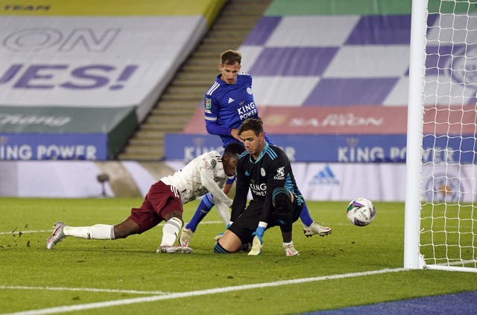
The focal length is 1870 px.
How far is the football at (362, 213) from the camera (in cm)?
1801.6
